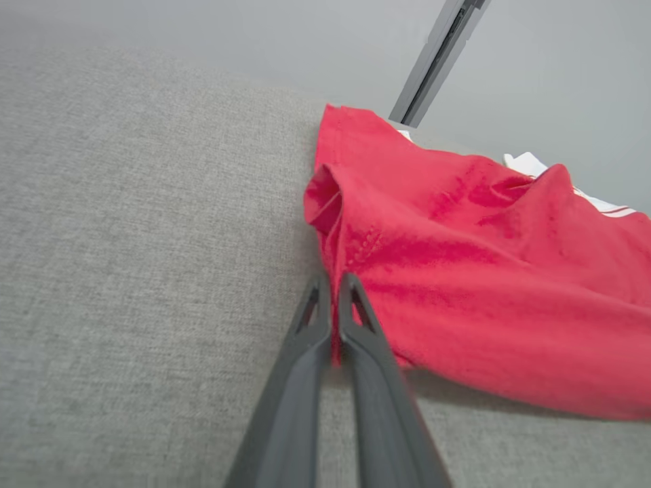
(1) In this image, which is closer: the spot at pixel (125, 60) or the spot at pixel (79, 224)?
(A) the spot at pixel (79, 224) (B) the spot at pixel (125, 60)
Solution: (A)
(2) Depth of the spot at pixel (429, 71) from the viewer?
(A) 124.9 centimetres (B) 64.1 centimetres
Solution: (B)
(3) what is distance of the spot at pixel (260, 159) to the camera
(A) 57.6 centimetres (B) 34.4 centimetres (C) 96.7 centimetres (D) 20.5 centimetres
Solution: (D)
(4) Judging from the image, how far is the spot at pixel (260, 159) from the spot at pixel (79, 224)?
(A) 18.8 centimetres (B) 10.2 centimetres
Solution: (B)
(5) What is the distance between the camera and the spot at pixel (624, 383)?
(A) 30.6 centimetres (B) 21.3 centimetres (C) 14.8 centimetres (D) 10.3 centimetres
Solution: (C)
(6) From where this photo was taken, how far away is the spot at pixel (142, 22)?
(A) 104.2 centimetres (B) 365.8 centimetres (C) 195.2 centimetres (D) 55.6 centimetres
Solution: (D)
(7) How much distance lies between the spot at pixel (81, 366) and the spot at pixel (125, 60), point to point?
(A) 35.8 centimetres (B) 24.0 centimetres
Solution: (B)
